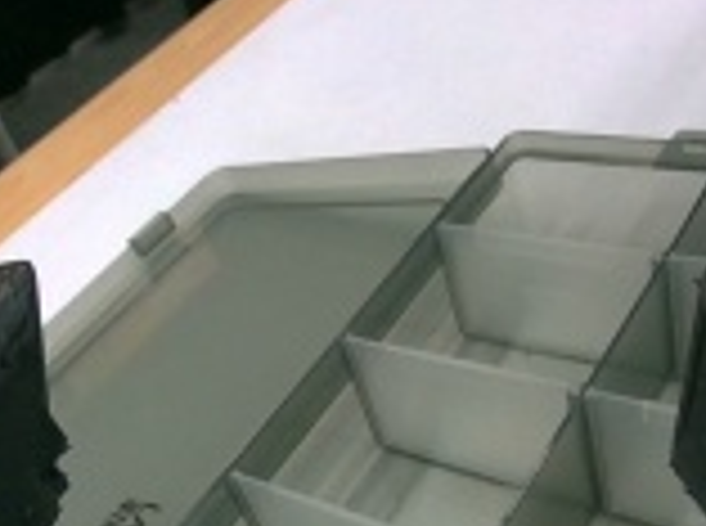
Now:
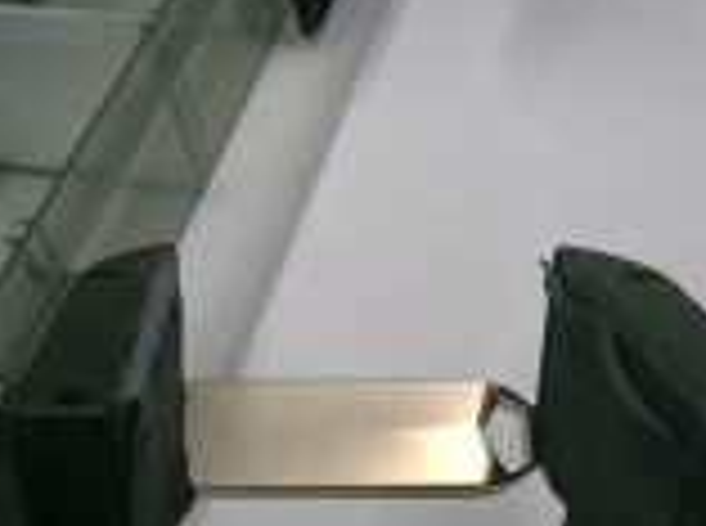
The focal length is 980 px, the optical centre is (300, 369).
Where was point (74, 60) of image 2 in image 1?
out of view
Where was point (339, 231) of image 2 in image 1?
out of view
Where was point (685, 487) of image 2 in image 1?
on the gripper
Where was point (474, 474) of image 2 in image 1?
out of view
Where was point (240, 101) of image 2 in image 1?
out of view
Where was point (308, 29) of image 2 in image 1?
out of view
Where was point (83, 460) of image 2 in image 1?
on the gripper
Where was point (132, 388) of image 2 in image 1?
on the gripper
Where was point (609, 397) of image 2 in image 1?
on the gripper
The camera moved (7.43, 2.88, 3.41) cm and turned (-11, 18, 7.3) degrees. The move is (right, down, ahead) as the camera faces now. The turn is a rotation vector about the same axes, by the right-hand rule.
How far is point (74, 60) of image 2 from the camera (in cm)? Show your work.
Match in image 1: out of view, so can't triangulate
Depth by eye ≈ 17.8 cm
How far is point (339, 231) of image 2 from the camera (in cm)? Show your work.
Match in image 1: out of view, so can't triangulate
Depth by eye ≈ 18.9 cm
